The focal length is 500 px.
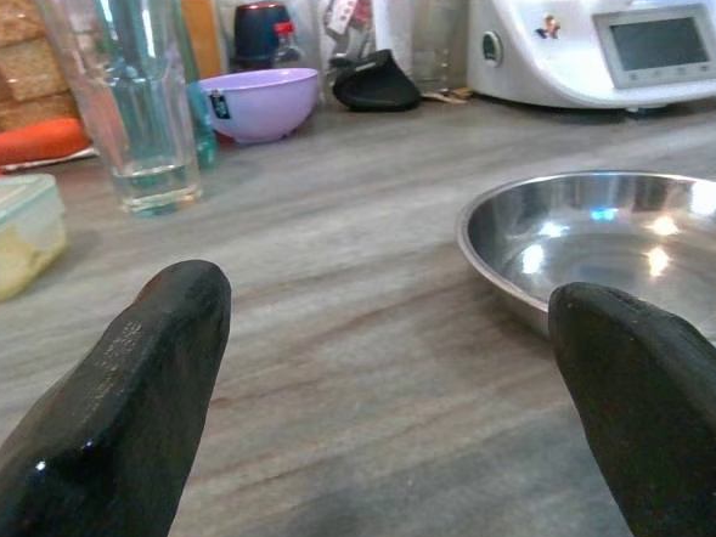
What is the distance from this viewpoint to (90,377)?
0.063m

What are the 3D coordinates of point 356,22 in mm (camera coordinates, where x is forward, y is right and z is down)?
(613, -2, -308)

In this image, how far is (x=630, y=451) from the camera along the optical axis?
0.074m

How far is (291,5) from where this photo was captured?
0.618 meters

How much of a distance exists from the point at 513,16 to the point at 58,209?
0.427m

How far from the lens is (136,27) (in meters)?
0.310

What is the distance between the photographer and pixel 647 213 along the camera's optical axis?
254 millimetres

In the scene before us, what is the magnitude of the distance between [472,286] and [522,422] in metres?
0.084

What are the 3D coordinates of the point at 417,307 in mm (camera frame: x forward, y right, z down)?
(220, 26, 17)

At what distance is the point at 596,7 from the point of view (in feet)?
1.560

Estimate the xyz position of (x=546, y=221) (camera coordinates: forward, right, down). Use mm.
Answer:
(261, 99, -25)

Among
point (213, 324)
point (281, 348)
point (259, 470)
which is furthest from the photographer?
point (281, 348)

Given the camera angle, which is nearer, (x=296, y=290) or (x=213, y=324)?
(x=213, y=324)

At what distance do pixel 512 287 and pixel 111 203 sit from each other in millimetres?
335

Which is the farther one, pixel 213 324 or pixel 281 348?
pixel 281 348

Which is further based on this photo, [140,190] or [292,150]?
[292,150]

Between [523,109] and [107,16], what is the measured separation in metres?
0.422

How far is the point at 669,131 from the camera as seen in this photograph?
0.431 m

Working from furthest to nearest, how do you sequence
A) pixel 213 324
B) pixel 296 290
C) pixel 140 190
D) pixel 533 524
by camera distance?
1. pixel 140 190
2. pixel 296 290
3. pixel 533 524
4. pixel 213 324

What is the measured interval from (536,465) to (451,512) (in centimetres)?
2.9

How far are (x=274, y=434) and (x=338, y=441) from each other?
2.2 centimetres

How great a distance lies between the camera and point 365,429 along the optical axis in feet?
0.527

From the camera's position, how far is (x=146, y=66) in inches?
12.77
